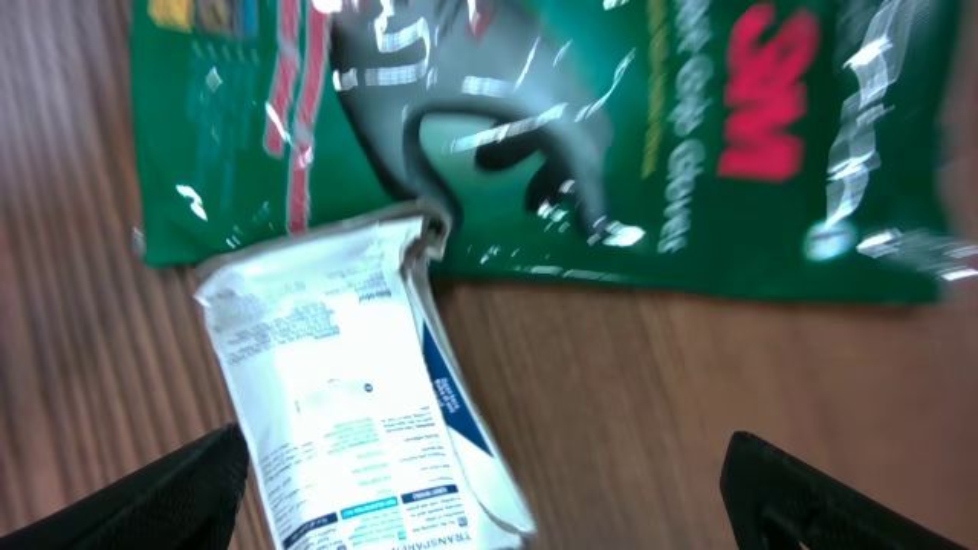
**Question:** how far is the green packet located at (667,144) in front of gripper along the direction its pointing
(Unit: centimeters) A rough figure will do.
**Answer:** 10

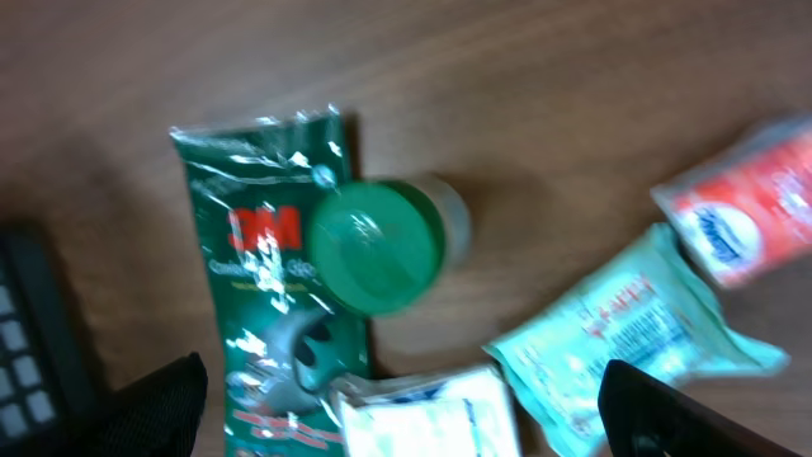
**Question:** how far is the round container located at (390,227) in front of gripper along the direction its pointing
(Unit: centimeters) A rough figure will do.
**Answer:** 10

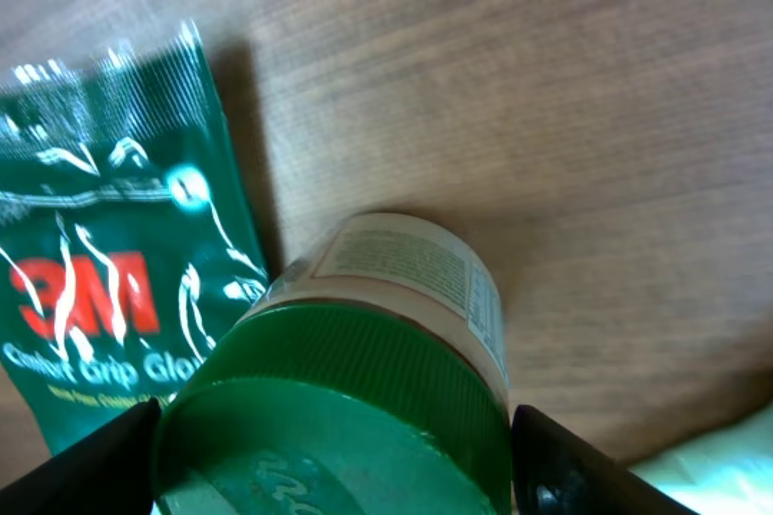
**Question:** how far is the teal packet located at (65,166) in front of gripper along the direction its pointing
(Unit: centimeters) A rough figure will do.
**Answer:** 8

